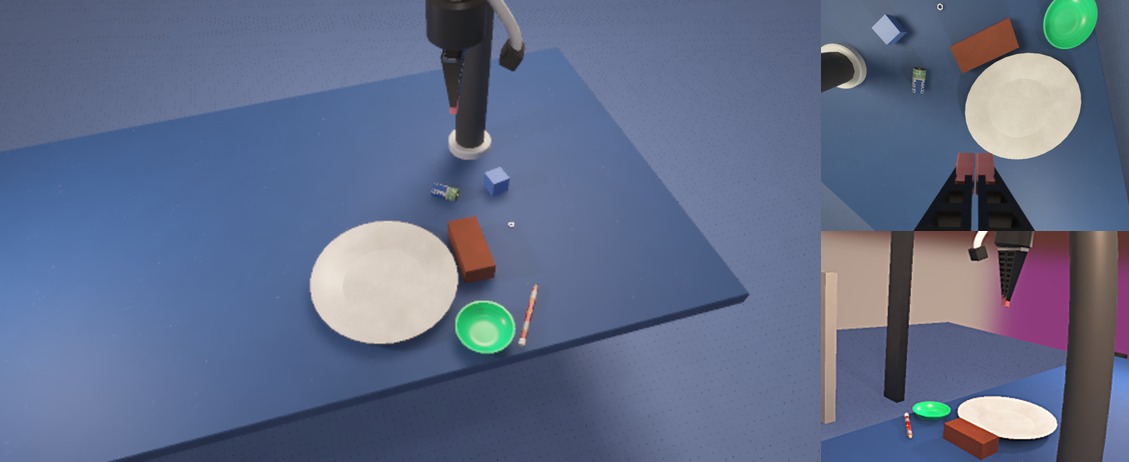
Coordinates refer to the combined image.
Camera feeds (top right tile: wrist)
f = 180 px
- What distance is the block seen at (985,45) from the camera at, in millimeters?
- 337 millimeters.
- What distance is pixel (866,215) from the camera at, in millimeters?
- 584 millimeters.
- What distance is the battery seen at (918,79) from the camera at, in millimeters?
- 376 millimeters.
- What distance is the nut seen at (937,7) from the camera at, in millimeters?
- 340 millimeters.
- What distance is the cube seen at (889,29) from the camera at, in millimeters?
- 328 millimeters.
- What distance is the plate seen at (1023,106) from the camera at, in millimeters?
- 422 millimeters.
